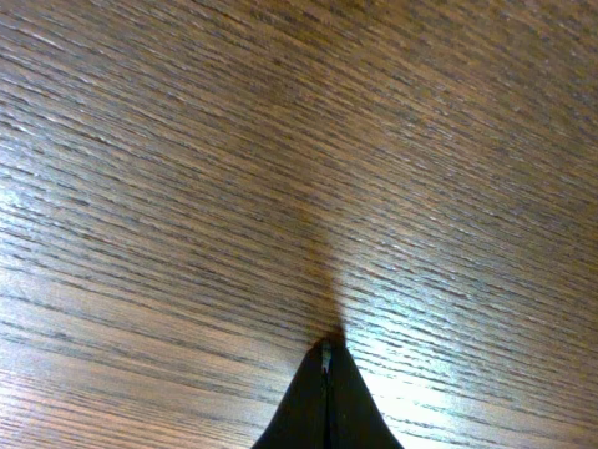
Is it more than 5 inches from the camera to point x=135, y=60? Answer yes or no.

no

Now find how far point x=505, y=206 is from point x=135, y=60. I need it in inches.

2.9 inches

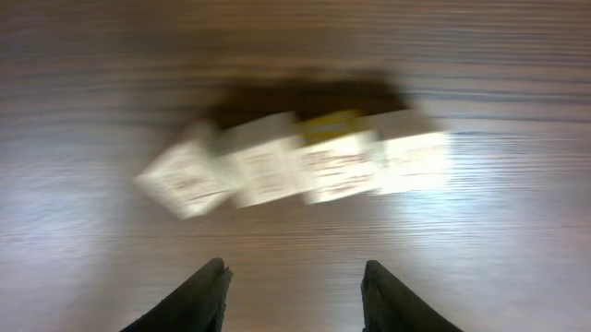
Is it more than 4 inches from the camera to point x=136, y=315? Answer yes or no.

yes

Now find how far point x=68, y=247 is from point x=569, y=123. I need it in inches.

11.9 inches

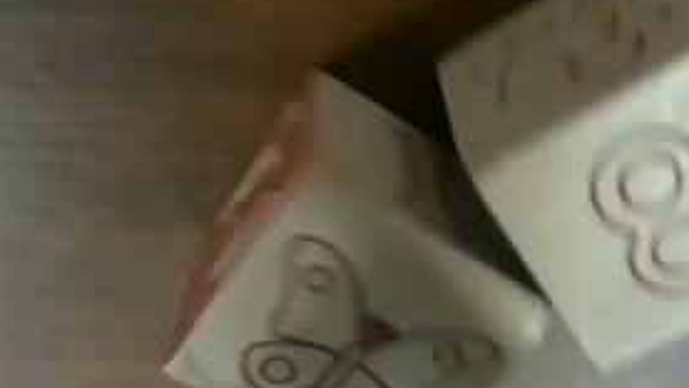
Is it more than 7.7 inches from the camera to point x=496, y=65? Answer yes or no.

no

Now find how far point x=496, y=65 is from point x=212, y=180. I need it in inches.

1.7 inches

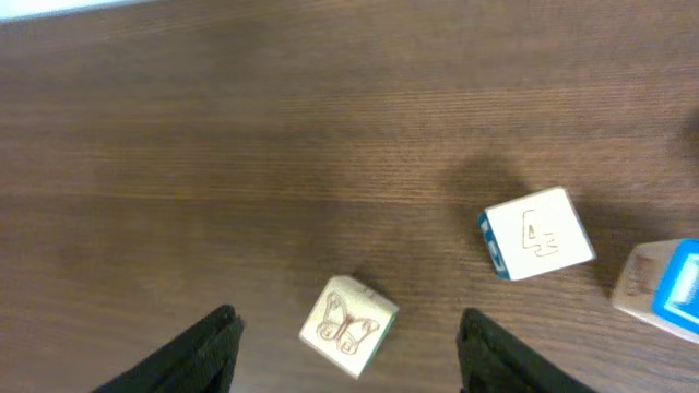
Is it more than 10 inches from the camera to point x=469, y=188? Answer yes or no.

no

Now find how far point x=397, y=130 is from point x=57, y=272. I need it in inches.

9.4 inches

